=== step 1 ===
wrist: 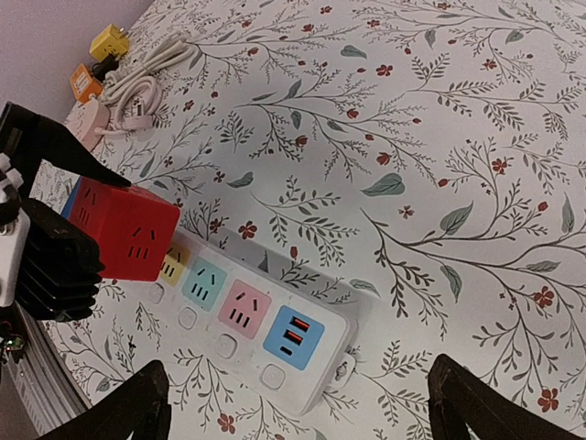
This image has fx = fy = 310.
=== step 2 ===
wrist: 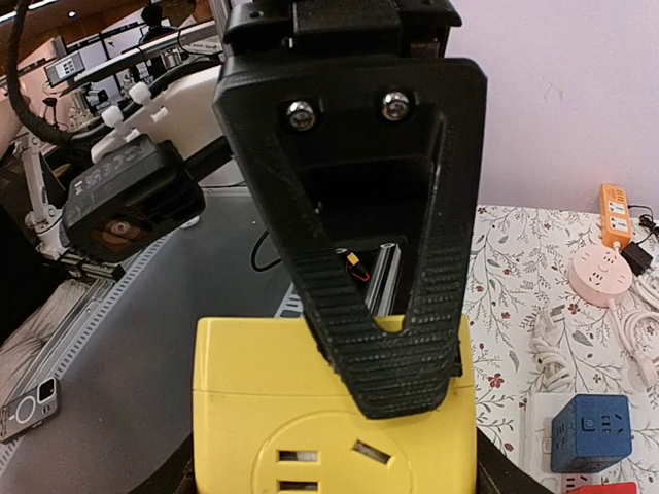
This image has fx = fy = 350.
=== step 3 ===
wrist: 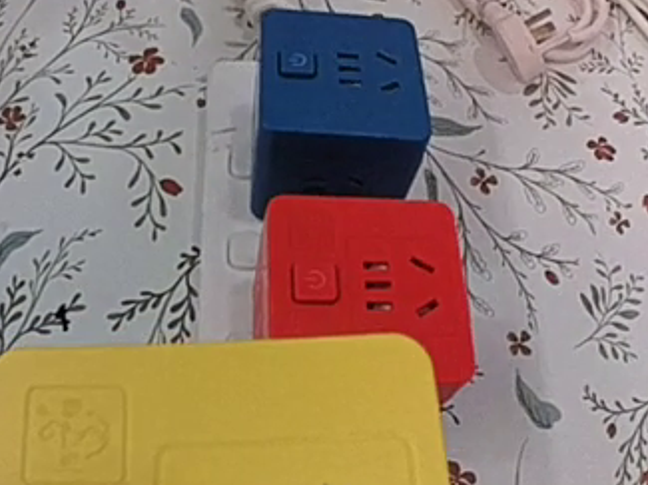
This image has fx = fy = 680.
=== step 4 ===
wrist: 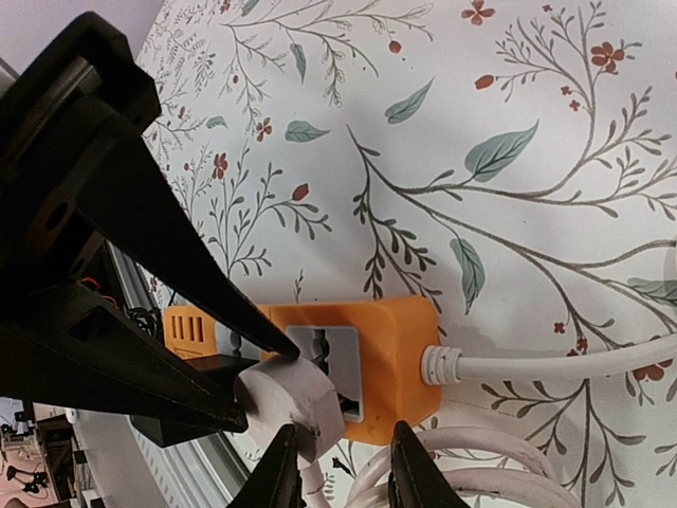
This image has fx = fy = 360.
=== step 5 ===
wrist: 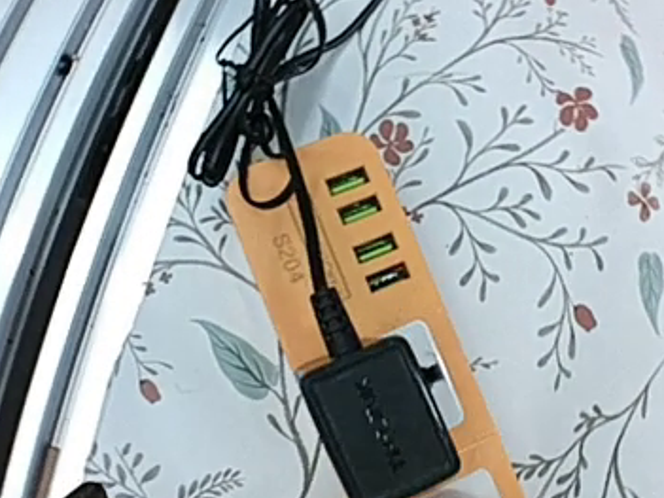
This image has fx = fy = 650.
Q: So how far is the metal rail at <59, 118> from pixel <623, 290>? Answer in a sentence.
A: The estimated distance from pixel <623, 290> to the metal rail at <59, 118> is 22.0 centimeters.
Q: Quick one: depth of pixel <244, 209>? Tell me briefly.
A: Looking through the camera, pixel <244, 209> is about 18.8 centimeters away.
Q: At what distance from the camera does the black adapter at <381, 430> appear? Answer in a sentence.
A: Seen from the camera, the black adapter at <381, 430> lies at a depth of 13.7 centimeters.
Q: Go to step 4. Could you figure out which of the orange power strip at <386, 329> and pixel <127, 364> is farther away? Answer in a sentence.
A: Of the two, the orange power strip at <386, 329> and pixel <127, 364>, the farther is the orange power strip at <386, 329>.
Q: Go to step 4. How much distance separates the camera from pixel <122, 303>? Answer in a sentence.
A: Seen from the camera, pixel <122, 303> lies at a depth of 32.5 centimeters.
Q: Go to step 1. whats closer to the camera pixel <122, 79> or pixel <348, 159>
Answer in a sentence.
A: From the camera's viewpoint, the closer of pixel <122, 79> and pixel <348, 159> is pixel <348, 159>.
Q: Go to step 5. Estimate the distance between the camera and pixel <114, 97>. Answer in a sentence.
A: From where the picture was taken, pixel <114, 97> is about 22.8 centimeters away.
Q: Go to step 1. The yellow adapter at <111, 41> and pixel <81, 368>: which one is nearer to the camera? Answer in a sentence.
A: Of the yellow adapter at <111, 41> and pixel <81, 368>, nearest the camera position is pixel <81, 368>.
